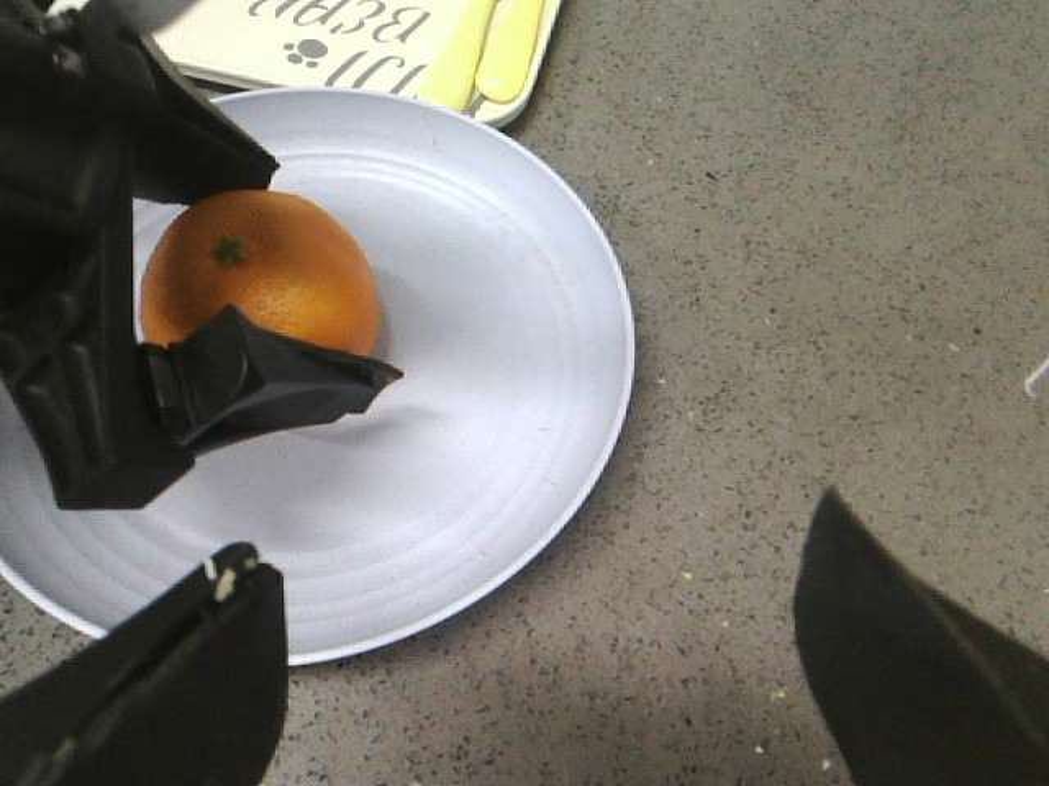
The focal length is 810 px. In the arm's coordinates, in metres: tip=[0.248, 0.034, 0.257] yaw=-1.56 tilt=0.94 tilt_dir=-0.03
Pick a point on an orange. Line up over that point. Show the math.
Orange: at (267, 252)
Going straight down, the gripper lands at: (512, 756)
Offset right in the picture ~ -0.075 m
Offset up in the picture ~ 0.129 m
Picture right, in the arm's axes = (cos(yaw), sin(yaw)) = (cos(-1.56), sin(-1.56)) = (0.011, -1.000)
Picture up, in the arm's axes = (-sin(yaw), cos(yaw)) = (1.000, 0.011)
Move = offset right * picture right + offset up * picture up = -0.075 * (0.011, -1.000) + 0.129 * (1.000, 0.011) = (0.128, 0.076) m
Goal = tip + move = (0.248, 0.034) + (0.128, 0.076) = (0.376, 0.110) m
Length of the move = sqrt(0.128**2 + 0.076**2) = 0.149 m
Lined up before the move (within 0.02 m)? 0.149 >= 0.02, so no
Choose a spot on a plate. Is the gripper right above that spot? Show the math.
Plate: at (395, 511)
Going straight down, the gripper lands at: (512, 756)
Offset right in the picture ~ -0.038 m
Offset up in the picture ~ 0.073 m
Picture right, in the arm's axes = (cos(yaw), sin(yaw)) = (cos(-1.56), sin(-1.56)) = (0.011, -1.000)
Picture up, in the arm's axes = (-sin(yaw), cos(yaw)) = (1.000, 0.011)
Move = offset right * picture right + offset up * picture up = -0.038 * (0.011, -1.000) + 0.073 * (1.000, 0.011) = (0.073, 0.039) m
Goal = tip + move = (0.248, 0.034) + (0.073, 0.039) = (0.321, 0.073) m
Length of the move = sqrt(0.073**2 + 0.039**2) = 0.083 m
Lined up (within 0.02 m)? 0.083 >= 0.02, so no
